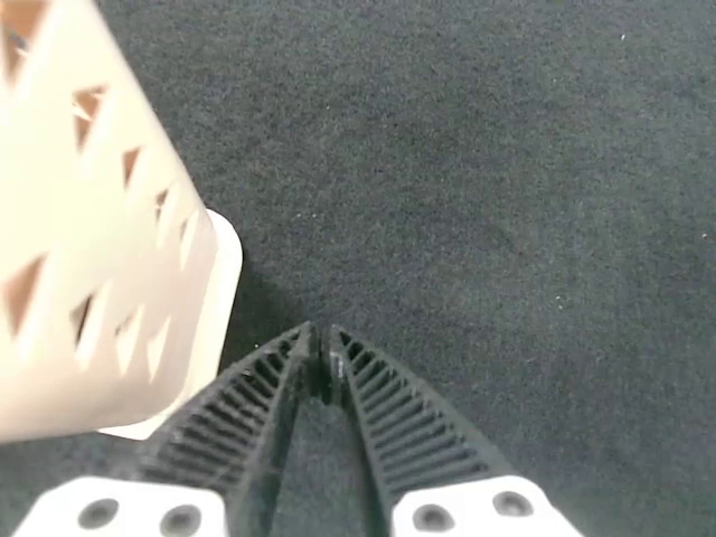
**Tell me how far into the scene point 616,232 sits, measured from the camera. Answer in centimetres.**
17.9 cm.

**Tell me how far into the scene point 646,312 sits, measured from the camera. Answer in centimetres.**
17.1 cm.

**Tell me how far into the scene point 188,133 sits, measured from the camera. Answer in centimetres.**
17.6 cm.

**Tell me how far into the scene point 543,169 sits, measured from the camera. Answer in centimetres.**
18.4 cm.

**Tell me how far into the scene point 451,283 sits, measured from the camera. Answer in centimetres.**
16.9 cm.

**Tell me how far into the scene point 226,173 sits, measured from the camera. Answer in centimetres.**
17.3 cm.

